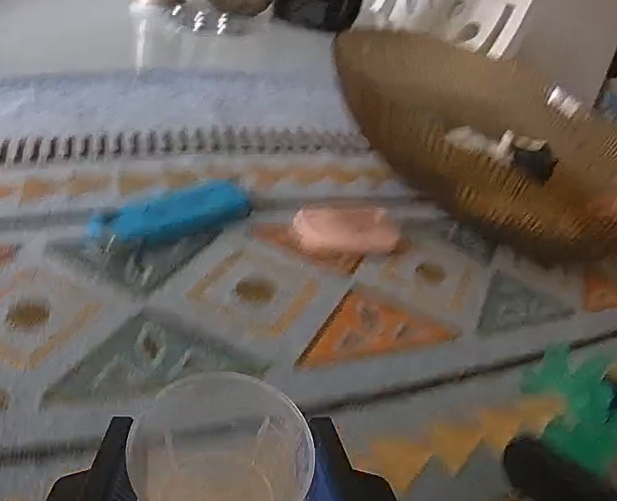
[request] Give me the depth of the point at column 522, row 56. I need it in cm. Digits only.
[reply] 135.3
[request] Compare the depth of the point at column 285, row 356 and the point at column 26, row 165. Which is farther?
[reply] point at column 26, row 165
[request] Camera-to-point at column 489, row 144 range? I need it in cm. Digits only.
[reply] 37.9
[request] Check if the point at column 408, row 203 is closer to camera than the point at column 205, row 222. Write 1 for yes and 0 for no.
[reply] 0
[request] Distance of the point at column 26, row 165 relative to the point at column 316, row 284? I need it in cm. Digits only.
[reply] 17.8
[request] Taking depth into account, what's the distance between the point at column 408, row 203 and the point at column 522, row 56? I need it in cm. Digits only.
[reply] 130.3
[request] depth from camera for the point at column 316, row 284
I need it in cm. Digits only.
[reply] 24.1
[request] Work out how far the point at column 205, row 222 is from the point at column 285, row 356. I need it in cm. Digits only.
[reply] 8.2
